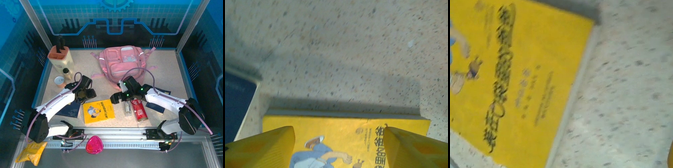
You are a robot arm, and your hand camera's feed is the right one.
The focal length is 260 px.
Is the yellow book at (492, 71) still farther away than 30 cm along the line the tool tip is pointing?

no

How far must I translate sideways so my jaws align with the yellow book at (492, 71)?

Estimate: 37 mm to the left.

